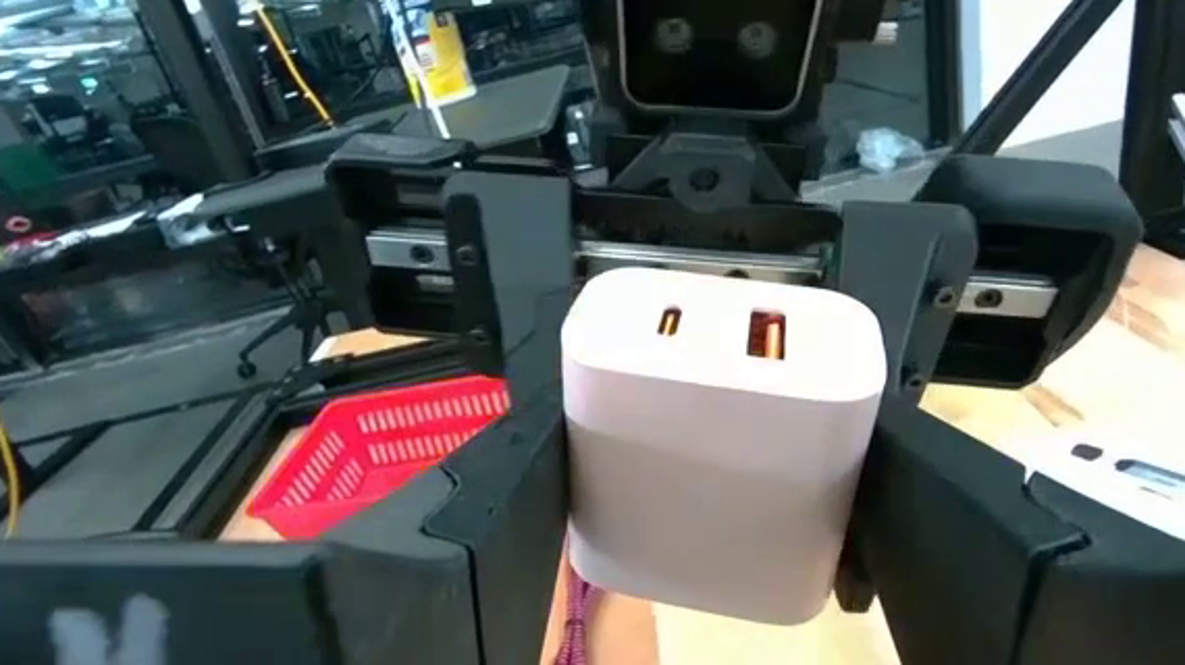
Query: How wide is the block where the fingers would close on it in centimetres? Reply in plain English.
Result: About 3.8 centimeters across.
Query: Guess how far the block is from the lens. Give it in centimetres. Reply in plain English.
Result: Roughly 8.6 centimeters.
